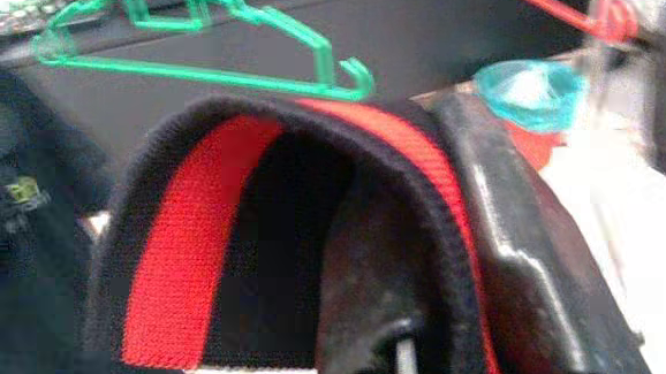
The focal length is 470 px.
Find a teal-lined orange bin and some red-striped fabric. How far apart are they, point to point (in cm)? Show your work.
Teal-lined orange bin: pixel (536, 96), depth: about 118.5 cm
Red-striped fabric: pixel (180, 268), depth: about 8.3 cm
Offset across the image: about 47.5 cm
Depth offset = 118.5 - 8.3 = 110.2 cm
Distance = sqrt(offset across the image^2 + depth offset^2) = sqrt(47.5^2 + 110.2^2) = 120.0 cm
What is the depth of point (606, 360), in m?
0.07
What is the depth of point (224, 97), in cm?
6.1
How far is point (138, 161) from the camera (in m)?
0.07
